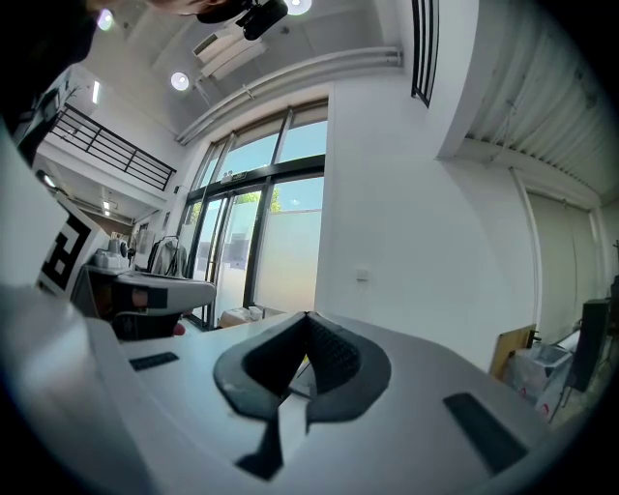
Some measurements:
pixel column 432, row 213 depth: 99.6 centimetres
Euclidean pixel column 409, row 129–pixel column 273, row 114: 294.3 centimetres
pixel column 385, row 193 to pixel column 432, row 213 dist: 44.1 centimetres
